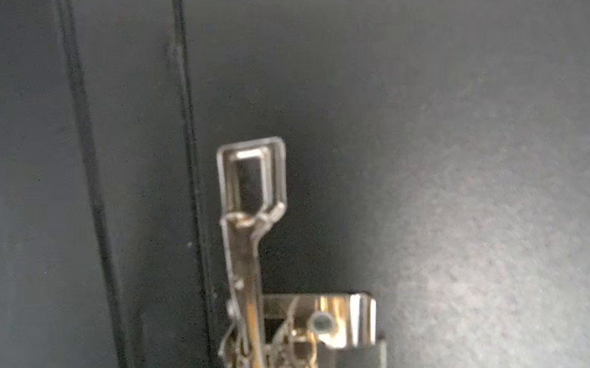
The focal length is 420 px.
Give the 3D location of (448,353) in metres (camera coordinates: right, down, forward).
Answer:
(0.032, 0.034, 0.090)

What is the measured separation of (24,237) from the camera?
3.33 inches

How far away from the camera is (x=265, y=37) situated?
0.076 meters

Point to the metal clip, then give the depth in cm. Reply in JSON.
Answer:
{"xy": [251, 240], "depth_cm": 7.5}

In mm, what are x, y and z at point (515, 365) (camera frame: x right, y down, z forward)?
(46, 36, 91)

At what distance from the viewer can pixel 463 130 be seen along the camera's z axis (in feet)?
0.263

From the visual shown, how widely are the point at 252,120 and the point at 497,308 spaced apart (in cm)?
6.1

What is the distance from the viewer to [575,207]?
8.3 centimetres

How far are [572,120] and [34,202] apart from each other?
104 mm

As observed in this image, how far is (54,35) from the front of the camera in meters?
0.075

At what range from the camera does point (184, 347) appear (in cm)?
8.5

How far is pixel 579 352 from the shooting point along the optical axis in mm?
90

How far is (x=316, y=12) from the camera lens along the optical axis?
7.5 cm

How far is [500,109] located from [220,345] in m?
0.068
